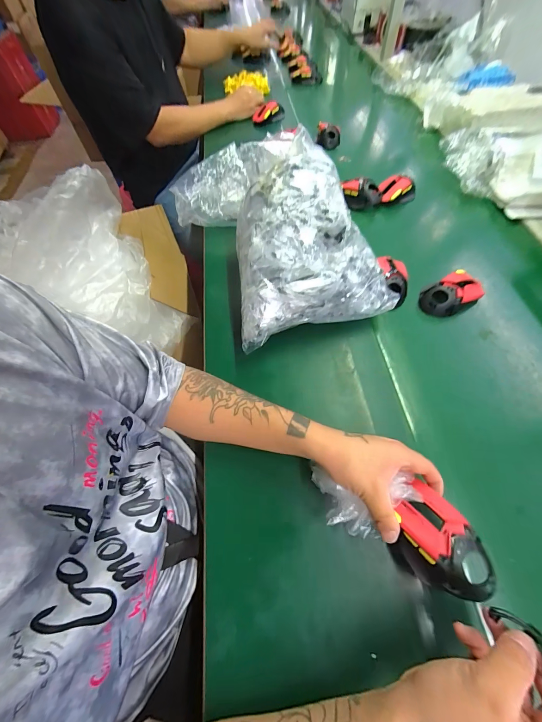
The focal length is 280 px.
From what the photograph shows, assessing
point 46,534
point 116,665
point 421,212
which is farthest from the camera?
point 421,212

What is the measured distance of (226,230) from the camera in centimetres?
66.9

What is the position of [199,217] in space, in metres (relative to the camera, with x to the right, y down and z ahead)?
(-0.167, -0.334, 0.655)

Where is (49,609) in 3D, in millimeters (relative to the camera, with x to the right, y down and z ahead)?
(-169, 190, 216)

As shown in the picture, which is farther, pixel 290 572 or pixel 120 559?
pixel 290 572

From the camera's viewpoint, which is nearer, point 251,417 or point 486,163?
point 251,417

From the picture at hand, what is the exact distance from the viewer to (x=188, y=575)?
380mm

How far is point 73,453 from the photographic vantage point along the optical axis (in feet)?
0.784

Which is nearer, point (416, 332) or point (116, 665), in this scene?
point (116, 665)

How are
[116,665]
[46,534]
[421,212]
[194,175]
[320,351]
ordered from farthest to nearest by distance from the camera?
[421,212], [194,175], [320,351], [116,665], [46,534]

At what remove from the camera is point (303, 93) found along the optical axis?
1.092m

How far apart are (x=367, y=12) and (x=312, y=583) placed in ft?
5.926

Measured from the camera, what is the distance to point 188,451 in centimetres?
49.6

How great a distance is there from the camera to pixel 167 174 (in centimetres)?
100.9

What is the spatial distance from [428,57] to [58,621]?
60.61 inches

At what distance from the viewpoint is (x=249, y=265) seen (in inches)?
17.66

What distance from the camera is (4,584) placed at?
181 millimetres

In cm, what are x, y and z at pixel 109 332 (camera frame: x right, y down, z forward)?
(-19.4, -3.4, 34.0)

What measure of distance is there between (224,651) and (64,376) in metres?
0.337

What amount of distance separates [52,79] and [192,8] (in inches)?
38.19

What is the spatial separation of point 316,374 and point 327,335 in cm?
7.6

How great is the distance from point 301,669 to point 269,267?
0.484 metres

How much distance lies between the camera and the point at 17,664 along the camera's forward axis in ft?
0.601
